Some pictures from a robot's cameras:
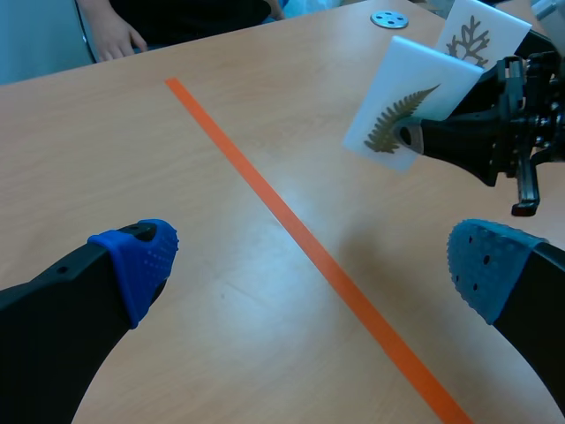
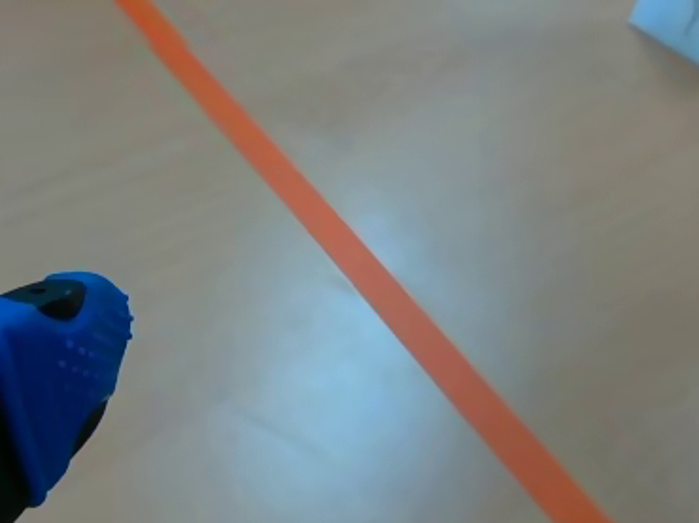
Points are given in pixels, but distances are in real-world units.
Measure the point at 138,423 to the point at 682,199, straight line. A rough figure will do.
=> 31 centimetres
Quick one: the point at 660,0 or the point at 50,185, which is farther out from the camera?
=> The point at 660,0
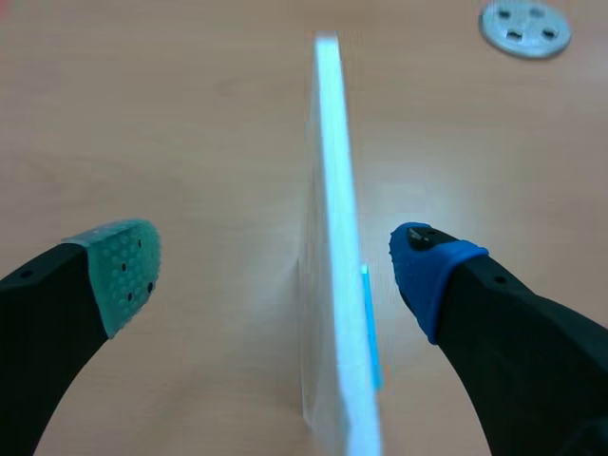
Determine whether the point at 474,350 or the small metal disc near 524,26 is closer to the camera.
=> The point at 474,350
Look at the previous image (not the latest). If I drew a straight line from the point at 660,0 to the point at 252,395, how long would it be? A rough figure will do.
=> 39 centimetres
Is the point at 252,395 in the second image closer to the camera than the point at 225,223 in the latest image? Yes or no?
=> No
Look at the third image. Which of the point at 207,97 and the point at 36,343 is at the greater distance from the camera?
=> The point at 207,97
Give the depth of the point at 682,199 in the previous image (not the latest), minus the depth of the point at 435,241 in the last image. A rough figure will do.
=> 31 centimetres
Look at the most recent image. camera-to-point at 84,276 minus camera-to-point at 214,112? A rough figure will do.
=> -19 centimetres
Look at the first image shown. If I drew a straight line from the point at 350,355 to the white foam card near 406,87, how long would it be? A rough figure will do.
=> 22 centimetres
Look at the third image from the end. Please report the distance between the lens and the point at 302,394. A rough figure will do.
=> 27 centimetres
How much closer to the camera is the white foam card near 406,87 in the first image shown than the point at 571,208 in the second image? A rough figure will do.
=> 15 centimetres
